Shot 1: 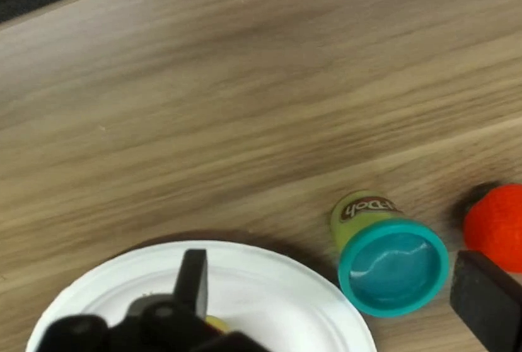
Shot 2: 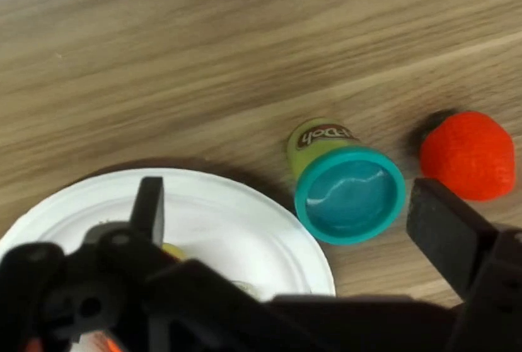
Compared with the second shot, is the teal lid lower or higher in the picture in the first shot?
Lower
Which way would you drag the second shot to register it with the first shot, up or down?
Down
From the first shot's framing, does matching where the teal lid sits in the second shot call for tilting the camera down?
Yes
